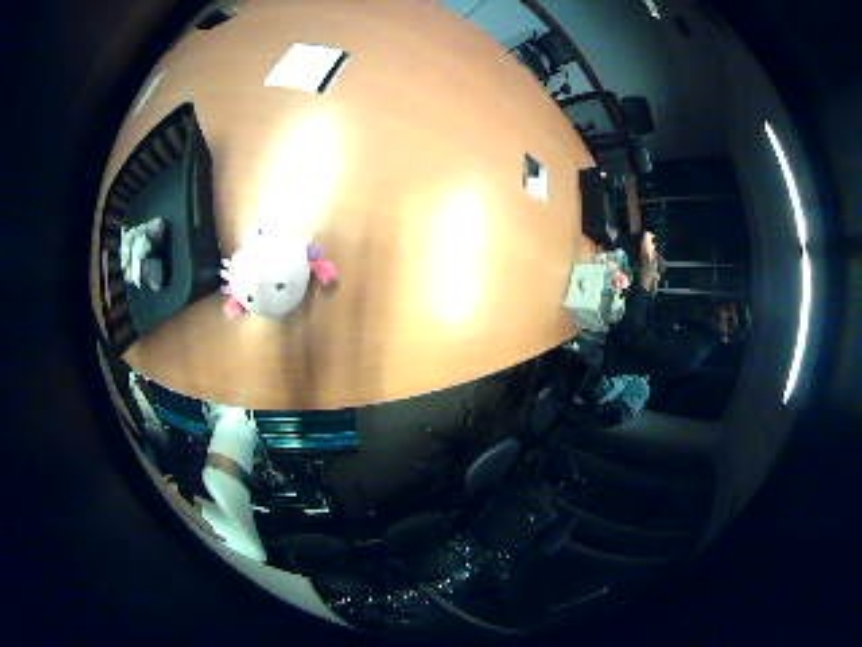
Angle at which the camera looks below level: 56°
